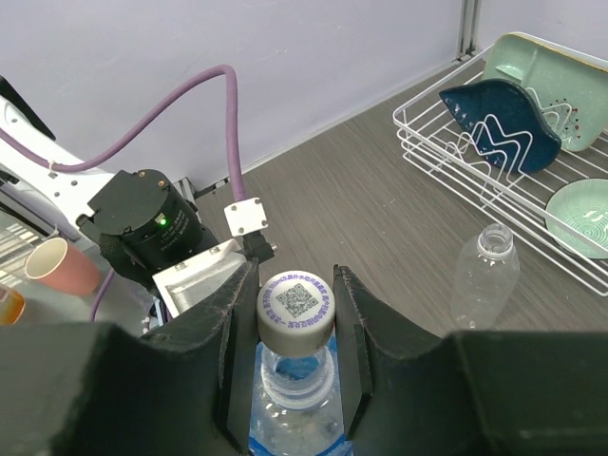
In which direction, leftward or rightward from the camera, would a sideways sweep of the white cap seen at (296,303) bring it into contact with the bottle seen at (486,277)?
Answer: rightward
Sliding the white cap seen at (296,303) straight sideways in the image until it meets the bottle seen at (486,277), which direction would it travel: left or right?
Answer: right
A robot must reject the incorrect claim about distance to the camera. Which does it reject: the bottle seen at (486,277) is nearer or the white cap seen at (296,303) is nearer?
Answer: the bottle is nearer
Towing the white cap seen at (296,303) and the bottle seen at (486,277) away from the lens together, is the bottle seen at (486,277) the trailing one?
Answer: no
